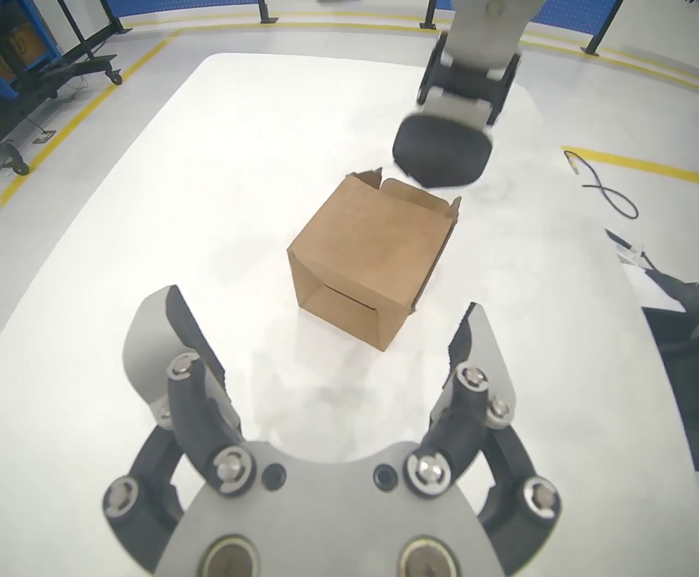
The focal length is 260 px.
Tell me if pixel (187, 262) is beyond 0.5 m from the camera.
No
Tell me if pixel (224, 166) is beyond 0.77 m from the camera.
No
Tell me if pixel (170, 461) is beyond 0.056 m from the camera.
Yes
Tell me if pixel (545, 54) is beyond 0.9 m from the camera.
Yes
